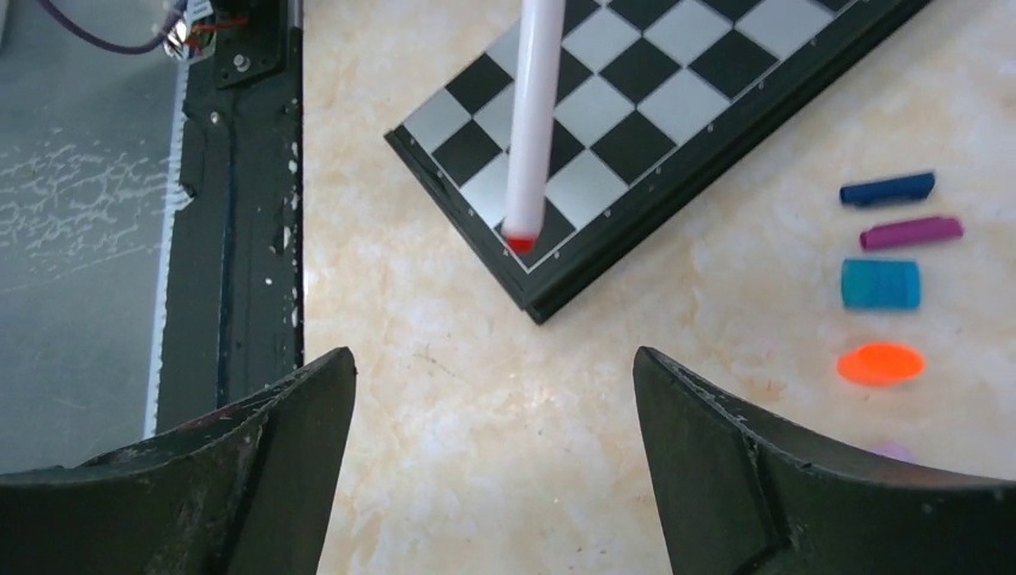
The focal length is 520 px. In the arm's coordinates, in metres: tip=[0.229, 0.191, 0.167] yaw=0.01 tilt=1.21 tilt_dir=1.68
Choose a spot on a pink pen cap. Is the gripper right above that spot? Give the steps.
Pink pen cap: pixel (936, 228)
Spot straight below the gripper: (571, 413)
Gap right in the picture ≈ 0.189 m
Gap up in the picture ≈ 0.083 m
Picture right, in the arm's axes = (cos(yaw), sin(yaw)) = (cos(0.01), sin(0.01)) = (1.000, 0.010)
Picture up, in the arm's axes = (-sin(yaw), cos(yaw)) = (-0.010, 1.000)
Move = gap right × picture right + gap up × picture up = 0.189 × (1.000, 0.010) + 0.083 × (-0.010, 1.000) = (0.188, 0.085) m
New position = tip + move = (0.229, 0.191) + (0.188, 0.085) = (0.417, 0.276) m
Length of the move = √(0.188² + 0.085²) = 0.206 m
Lined up (within 0.02 m)? 0.206 ≥ 0.02, so no
